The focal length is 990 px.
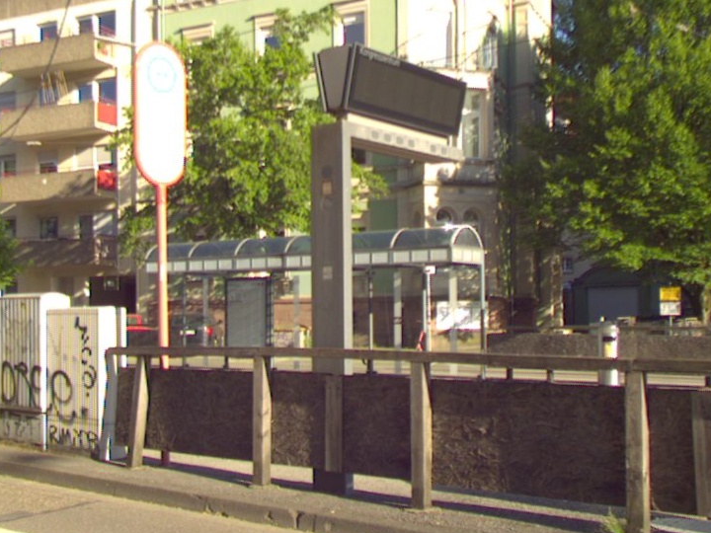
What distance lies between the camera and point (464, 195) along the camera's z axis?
35.2 meters

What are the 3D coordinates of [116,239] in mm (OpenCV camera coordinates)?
(-10062, -1094, 40658)

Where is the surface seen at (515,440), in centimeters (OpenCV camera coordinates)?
(98, 105, 617)

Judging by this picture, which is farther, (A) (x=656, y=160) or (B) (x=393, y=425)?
(A) (x=656, y=160)

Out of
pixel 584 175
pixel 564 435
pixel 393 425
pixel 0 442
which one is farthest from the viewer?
pixel 584 175

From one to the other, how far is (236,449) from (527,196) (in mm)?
27155

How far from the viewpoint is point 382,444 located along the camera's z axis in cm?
671

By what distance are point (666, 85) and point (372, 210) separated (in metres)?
11.1

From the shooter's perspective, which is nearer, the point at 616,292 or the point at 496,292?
the point at 496,292

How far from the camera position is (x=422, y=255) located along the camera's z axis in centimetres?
1902

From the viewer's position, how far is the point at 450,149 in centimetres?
829

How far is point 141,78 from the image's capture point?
8.16 metres

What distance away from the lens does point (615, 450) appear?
576 cm

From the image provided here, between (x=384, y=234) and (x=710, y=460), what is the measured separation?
3085 cm

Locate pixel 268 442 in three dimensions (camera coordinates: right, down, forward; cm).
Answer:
(-66, 128, 728)

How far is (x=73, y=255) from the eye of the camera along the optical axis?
39700mm

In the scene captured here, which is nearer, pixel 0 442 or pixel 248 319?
pixel 0 442

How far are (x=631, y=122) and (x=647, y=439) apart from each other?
2572 centimetres

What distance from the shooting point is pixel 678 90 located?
97.4 ft

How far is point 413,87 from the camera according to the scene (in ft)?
25.4

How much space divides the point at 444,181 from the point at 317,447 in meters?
28.4

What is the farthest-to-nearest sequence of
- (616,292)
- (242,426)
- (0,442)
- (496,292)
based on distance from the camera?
(616,292), (496,292), (0,442), (242,426)

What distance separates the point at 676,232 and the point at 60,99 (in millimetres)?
25581
